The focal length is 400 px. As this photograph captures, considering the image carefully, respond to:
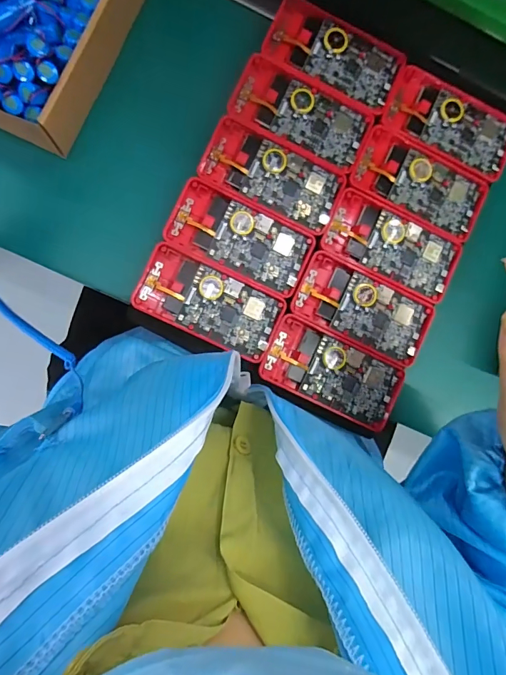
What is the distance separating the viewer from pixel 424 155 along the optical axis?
0.365m

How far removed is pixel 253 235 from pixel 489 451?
240 mm

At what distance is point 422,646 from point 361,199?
319 mm

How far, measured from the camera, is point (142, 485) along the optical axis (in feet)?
0.528

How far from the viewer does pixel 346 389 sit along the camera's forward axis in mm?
354

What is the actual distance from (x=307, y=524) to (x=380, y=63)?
1.290 feet

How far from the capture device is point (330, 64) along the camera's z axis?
1.173ft

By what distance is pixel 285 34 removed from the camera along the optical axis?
1.156 feet

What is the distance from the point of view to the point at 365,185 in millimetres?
362

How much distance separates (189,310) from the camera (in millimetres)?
339

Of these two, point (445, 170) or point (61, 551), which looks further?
point (445, 170)

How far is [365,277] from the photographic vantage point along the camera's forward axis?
1.166 ft

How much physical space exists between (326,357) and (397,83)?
0.259 metres

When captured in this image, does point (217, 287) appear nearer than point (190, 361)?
No

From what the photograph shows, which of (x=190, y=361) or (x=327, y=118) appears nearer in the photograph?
(x=190, y=361)

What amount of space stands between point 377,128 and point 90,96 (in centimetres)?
25.5

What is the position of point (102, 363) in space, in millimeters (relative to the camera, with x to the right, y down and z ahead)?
(-119, 21, 313)

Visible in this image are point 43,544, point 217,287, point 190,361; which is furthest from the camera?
point 217,287

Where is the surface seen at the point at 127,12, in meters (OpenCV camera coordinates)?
(-0.109, -0.282, 0.342)

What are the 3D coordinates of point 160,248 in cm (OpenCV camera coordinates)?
(-7.8, -7.5, 33.4)

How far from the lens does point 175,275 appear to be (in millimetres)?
343

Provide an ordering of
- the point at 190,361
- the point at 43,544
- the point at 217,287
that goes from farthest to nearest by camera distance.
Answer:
1. the point at 217,287
2. the point at 190,361
3. the point at 43,544

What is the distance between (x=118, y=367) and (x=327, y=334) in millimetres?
178
